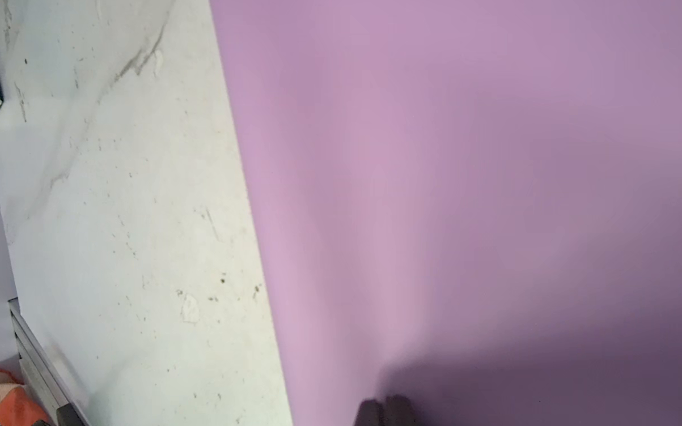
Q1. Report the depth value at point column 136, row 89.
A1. ~16.6cm

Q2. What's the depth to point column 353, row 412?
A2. ~10.6cm

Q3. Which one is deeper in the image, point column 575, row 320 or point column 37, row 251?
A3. point column 37, row 251

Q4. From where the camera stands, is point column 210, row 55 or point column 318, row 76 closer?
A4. point column 318, row 76

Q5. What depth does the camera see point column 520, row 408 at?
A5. ~7.3cm

